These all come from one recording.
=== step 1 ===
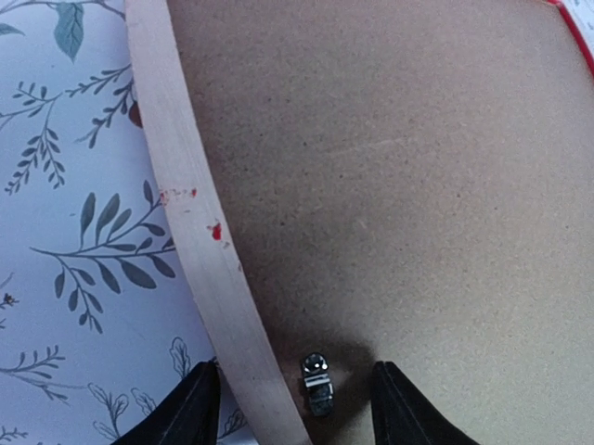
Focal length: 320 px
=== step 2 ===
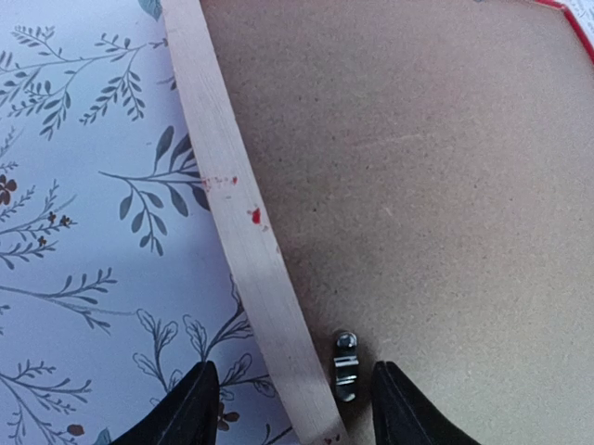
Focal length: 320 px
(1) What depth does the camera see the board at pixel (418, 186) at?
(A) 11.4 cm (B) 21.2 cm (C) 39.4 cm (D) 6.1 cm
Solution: (A) 11.4 cm
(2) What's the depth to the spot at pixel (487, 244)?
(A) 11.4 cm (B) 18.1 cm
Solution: (A) 11.4 cm
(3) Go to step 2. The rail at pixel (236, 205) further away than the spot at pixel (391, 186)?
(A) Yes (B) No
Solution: (B) No
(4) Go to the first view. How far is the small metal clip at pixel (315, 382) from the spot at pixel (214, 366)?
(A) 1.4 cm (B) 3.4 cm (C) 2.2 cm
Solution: (B) 3.4 cm
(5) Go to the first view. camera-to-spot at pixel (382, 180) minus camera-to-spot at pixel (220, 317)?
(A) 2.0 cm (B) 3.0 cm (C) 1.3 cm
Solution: (B) 3.0 cm
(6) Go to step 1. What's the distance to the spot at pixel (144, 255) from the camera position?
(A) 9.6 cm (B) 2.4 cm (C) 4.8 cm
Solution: (A) 9.6 cm
